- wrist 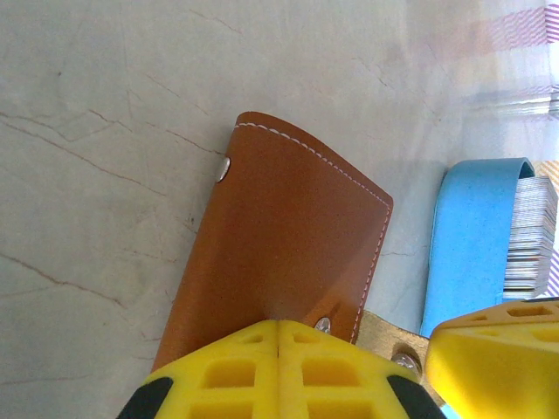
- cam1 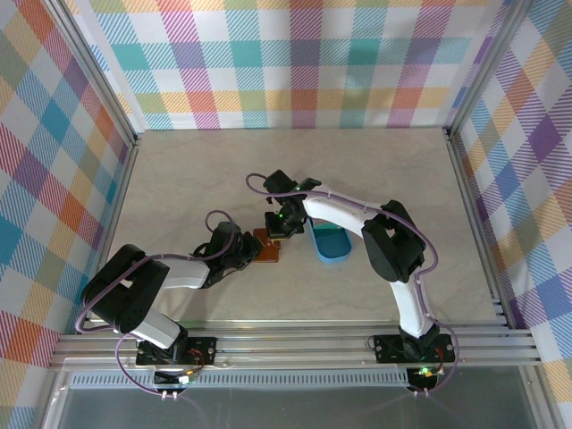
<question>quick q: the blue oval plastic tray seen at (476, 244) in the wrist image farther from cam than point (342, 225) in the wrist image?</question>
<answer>yes</answer>
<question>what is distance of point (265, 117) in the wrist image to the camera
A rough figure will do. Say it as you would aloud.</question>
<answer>eight centimetres</answer>
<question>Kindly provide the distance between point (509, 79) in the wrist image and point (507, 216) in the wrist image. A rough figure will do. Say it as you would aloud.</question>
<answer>twenty-six centimetres</answer>
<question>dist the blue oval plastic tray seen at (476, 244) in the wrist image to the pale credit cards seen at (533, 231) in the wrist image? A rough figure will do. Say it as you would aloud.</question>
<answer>three centimetres</answer>
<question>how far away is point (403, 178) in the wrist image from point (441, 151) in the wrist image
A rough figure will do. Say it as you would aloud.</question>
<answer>six centimetres</answer>
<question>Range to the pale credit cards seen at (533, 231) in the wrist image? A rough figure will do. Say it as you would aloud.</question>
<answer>eighteen centimetres</answer>
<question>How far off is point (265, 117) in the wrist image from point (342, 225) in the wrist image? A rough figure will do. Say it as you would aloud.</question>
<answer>four centimetres</answer>
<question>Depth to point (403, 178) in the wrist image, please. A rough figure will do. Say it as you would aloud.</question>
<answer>eighteen centimetres</answer>
